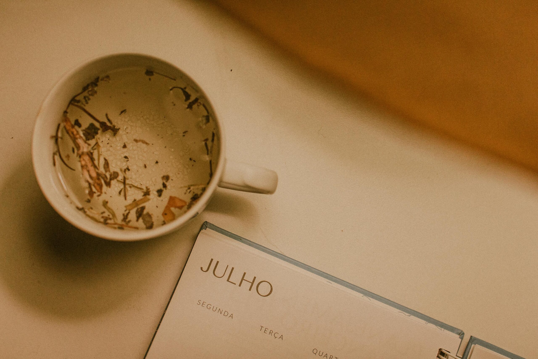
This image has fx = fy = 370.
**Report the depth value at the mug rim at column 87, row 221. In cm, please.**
Somewhere near 17.2 centimeters.

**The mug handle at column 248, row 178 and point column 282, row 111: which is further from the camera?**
point column 282, row 111

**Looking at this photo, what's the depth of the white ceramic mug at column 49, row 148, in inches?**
Around 7.1 inches.

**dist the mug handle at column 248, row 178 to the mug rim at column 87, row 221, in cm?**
Around 7.8 centimeters.

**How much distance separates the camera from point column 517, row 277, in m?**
It's roughly 0.246 meters from the lens.

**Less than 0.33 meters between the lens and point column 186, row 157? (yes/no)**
yes

